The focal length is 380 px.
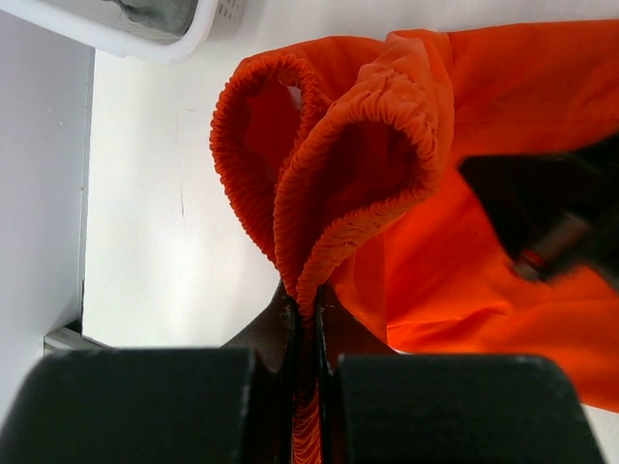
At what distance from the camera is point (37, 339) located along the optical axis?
0.485m

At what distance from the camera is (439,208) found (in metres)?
0.296

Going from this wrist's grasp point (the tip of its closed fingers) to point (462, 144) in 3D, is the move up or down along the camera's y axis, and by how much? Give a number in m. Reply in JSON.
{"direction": "up", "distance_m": 0.085}

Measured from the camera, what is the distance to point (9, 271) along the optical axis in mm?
421

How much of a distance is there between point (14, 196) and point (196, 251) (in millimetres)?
209

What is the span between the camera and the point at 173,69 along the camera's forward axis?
0.359 metres

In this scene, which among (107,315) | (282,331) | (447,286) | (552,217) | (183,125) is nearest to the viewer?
(282,331)

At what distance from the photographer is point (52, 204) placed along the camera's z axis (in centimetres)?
44.4

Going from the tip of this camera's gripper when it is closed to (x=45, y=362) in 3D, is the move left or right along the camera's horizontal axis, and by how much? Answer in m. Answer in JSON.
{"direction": "left", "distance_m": 0.022}

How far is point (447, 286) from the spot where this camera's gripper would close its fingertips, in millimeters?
192

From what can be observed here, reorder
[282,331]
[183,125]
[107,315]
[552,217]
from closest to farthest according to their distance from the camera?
[282,331] → [552,217] → [183,125] → [107,315]

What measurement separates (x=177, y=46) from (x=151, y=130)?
0.534 feet

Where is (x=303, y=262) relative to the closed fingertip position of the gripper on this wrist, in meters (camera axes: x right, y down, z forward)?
(0.000, -0.009, -0.035)

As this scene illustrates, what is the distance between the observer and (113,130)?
15.65 inches

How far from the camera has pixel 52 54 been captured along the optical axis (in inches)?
15.32

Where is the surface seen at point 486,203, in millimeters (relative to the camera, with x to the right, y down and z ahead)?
(126, -21, 261)

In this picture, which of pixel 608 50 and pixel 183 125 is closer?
pixel 608 50

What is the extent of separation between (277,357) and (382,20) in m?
0.304

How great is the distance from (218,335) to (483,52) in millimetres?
373

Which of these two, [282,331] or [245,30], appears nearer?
[282,331]

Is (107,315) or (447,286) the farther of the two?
(107,315)

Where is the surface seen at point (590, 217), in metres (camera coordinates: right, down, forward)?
(0.157, -0.009, 0.202)

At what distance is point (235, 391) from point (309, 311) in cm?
7.1

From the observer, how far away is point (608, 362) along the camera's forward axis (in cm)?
27.0

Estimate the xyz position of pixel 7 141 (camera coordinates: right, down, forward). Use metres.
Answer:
(-0.311, -0.095, 0.377)

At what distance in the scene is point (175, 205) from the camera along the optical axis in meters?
0.397

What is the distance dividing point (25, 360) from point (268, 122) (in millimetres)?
537
